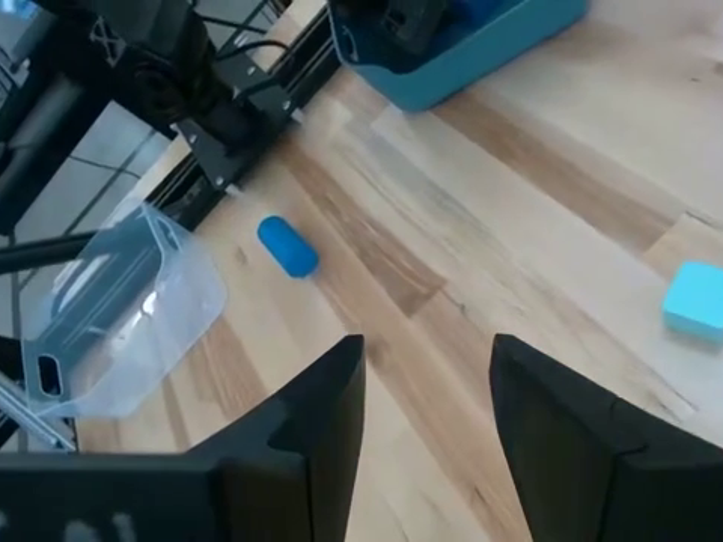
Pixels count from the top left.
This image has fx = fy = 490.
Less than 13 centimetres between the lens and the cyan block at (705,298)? Nope
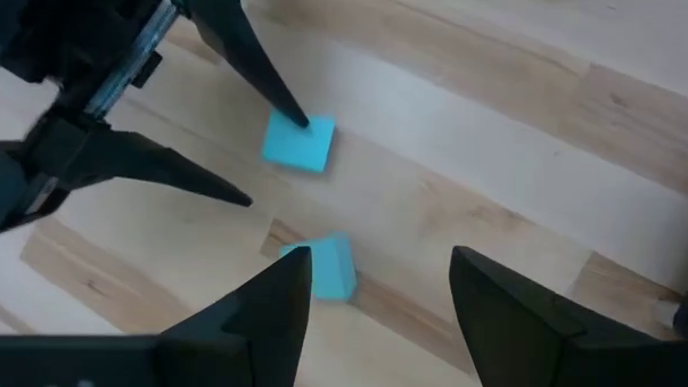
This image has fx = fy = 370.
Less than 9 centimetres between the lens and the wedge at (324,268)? Nope
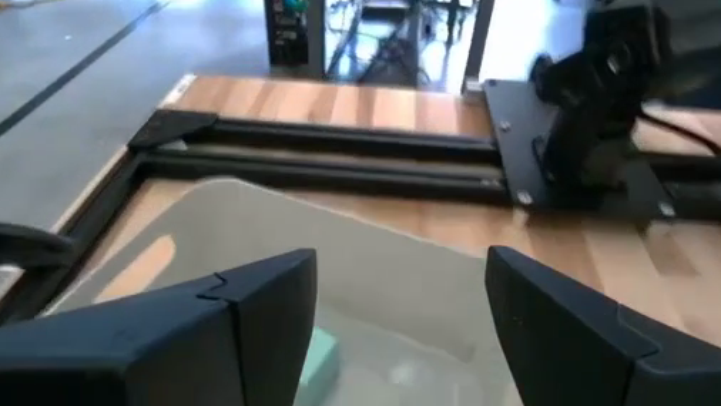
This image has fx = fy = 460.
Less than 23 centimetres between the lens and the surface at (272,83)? Nope
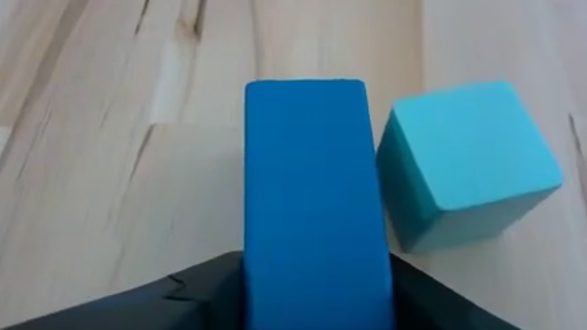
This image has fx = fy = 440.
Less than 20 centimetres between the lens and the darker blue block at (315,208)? Yep
